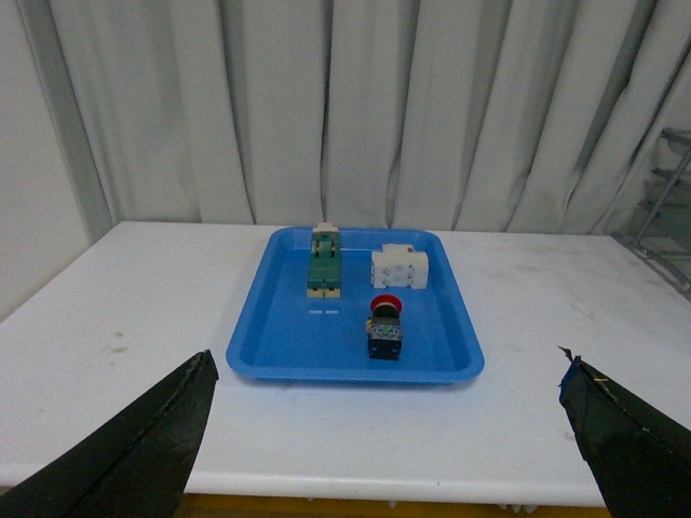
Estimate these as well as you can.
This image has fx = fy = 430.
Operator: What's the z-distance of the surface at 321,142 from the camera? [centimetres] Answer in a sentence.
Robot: From the viewpoint of this photo, the surface at 321,142 is 66.4 centimetres away.
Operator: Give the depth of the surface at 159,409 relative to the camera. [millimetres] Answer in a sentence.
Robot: The distance from the camera to the surface at 159,409 is 77 millimetres.
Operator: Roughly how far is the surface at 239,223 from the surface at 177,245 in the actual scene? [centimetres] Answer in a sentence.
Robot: The straight-line distance between the surface at 239,223 and the surface at 177,245 is 11.3 centimetres.
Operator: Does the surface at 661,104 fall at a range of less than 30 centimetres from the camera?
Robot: no
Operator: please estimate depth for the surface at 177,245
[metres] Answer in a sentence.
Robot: The camera sees the surface at 177,245 at a depth of 0.699 metres.
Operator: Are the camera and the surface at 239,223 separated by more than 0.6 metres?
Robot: yes
